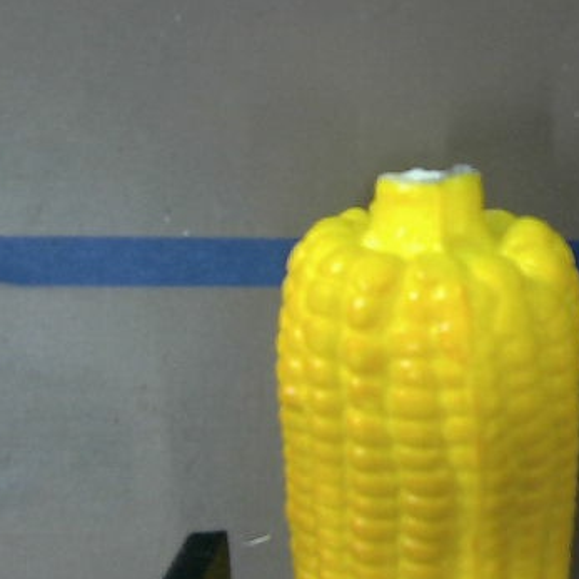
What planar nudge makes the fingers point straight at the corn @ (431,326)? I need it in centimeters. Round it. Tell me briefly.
That's 1 cm to the left and 5 cm up.

